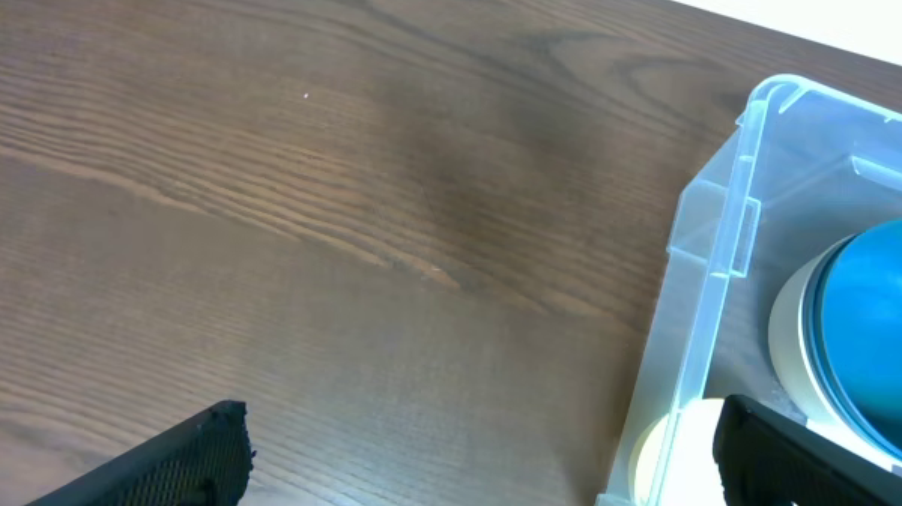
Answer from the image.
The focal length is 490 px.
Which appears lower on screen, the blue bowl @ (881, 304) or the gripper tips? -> the gripper tips
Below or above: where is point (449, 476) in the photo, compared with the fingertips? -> below
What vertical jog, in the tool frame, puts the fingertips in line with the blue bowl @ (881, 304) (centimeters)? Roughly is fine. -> down by 13 cm
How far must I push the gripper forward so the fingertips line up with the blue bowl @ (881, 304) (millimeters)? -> 254 mm
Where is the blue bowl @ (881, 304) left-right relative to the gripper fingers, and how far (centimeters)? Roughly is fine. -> right by 32 cm
